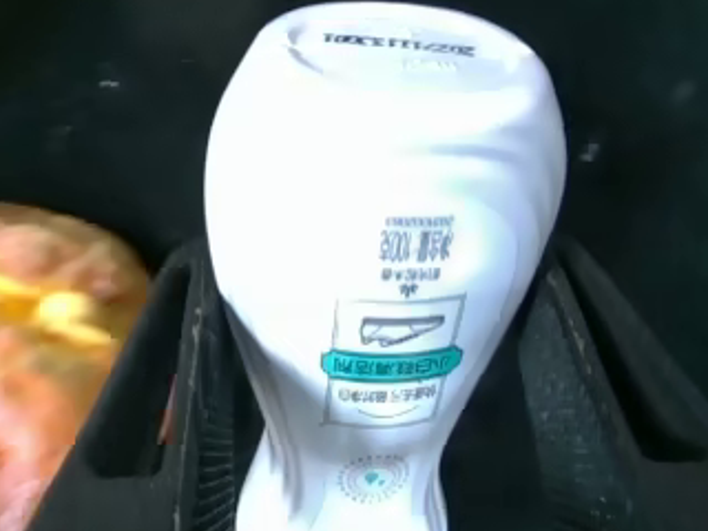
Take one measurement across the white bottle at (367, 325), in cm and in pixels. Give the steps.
Real size ≈ 4.1 cm
Edge pixels: (218, 275), (486, 366)
Apparent size = √((486 − 218)² + (366 − 275)²) = 283 px
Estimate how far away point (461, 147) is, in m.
0.088
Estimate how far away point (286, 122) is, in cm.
9.0
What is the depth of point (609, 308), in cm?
9.8
